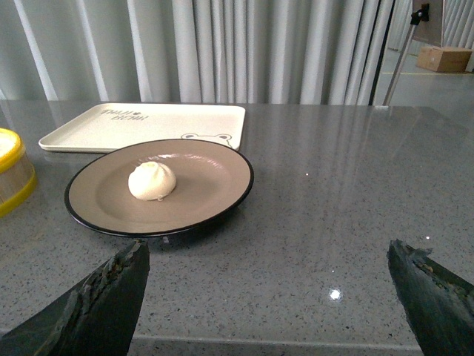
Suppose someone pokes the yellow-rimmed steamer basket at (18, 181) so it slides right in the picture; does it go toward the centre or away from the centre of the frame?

toward the centre

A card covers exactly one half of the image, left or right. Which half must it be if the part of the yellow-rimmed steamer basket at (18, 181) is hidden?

left

